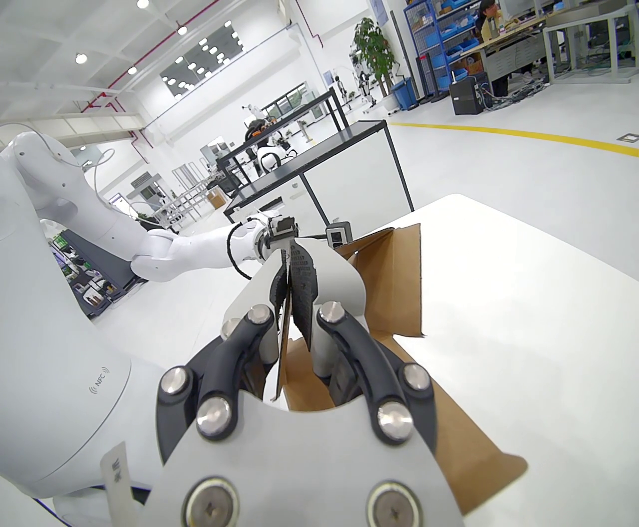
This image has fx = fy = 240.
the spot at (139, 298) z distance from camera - 367 cm
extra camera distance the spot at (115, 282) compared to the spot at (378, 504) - 393 cm
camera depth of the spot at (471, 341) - 36 cm
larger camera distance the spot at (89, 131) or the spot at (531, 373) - the spot at (89, 131)
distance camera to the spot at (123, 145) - 564 cm
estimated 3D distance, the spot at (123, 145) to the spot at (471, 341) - 769 cm
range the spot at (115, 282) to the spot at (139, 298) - 74 cm
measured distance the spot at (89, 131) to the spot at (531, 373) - 744 cm
